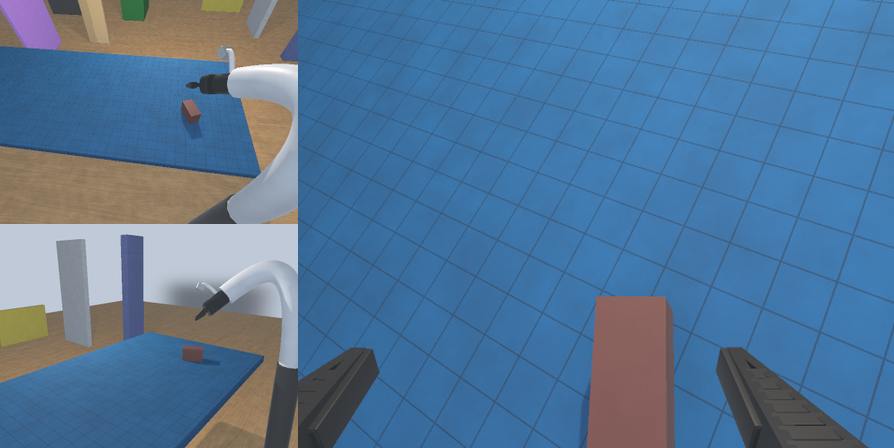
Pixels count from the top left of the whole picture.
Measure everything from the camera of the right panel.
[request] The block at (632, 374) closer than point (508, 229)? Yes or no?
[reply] Yes
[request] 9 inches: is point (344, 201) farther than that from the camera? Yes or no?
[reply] Yes
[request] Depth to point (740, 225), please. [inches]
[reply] Around 11.3 inches.
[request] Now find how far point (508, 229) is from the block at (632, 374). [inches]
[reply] roughly 6.9 inches
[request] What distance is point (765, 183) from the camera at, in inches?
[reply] 11.6 inches, roughly.
